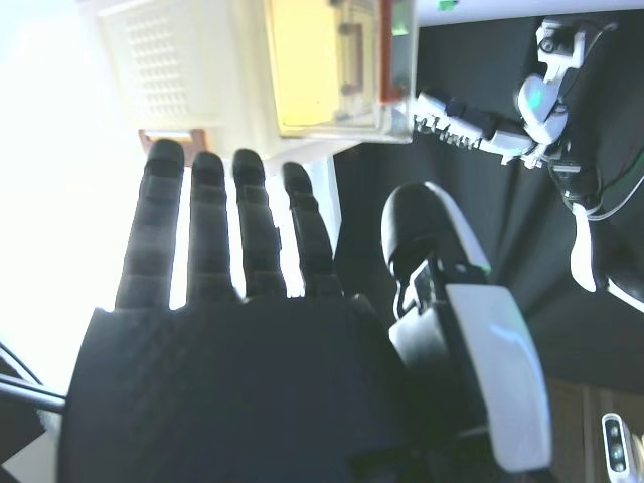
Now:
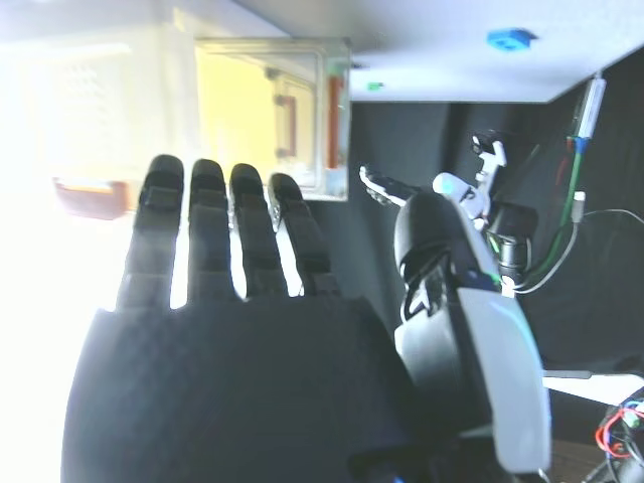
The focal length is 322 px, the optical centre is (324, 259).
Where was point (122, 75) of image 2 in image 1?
[191, 17]
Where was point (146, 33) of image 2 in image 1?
out of view
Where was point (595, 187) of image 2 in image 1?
out of view
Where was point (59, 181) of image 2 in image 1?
[144, 132]
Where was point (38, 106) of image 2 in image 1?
[117, 59]
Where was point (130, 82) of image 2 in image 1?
[199, 23]
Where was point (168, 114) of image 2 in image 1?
[238, 53]
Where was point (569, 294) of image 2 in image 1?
out of view
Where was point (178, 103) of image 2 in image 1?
[247, 40]
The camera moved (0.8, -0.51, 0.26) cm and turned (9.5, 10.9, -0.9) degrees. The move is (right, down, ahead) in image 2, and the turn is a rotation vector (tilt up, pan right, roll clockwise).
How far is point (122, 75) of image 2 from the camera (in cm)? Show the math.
In image 1: (191, 17)
Lens distortion: too large to triangulate
Depth by eye: about 17.5 cm
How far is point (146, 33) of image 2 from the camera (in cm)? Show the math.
In image 1: out of view, so can't triangulate
Depth by eye: about 16.5 cm
